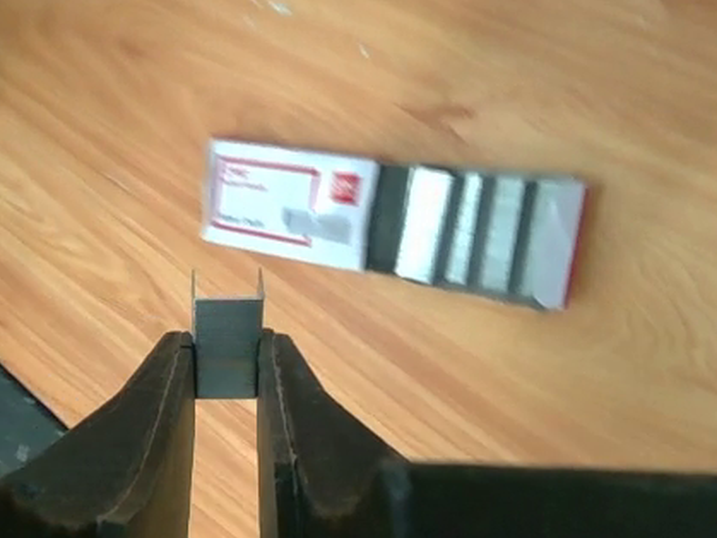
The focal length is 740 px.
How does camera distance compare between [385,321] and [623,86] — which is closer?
[623,86]

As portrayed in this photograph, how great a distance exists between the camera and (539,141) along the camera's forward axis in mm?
238

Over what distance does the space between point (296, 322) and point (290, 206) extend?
0.150 feet

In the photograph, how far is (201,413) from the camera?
0.299 m

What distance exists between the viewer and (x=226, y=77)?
27.9 centimetres

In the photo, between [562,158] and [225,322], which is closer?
[225,322]

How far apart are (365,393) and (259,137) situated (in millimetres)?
102

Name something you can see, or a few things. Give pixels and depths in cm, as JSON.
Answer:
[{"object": "pink-and-white staple box", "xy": [394, 221], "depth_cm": 24.8}]

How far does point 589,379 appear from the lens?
240 millimetres

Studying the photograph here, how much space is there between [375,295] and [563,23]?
10.4cm

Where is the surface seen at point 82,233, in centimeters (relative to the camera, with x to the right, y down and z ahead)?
(-12.4, -1.6, 31.6)

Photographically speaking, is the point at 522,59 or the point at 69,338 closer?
the point at 522,59

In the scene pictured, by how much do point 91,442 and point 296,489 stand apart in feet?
0.094

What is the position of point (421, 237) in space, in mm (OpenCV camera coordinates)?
(19, -10, 246)

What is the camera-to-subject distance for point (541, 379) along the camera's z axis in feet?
0.805

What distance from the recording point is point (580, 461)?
0.244m

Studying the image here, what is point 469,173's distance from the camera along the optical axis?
0.241 m

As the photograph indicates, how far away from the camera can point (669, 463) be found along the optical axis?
0.234 m
